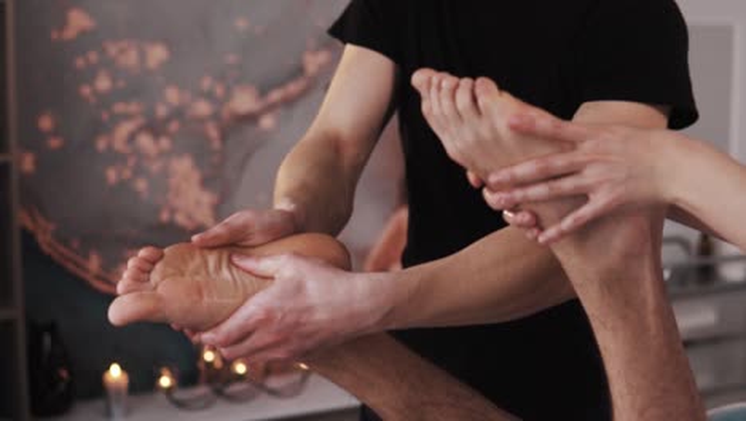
How far off is the candle holder at pixel (230, 381) from whoever took this picture? Reply in plain English. From the viewpoint of this photo, the candle holder at pixel (230, 381) is 185 cm away.
How long is the candle holder at pixel (230, 381) at its longest point? Reply in plain English. The true length of the candle holder at pixel (230, 381), not its pixel size, is 20 cm.
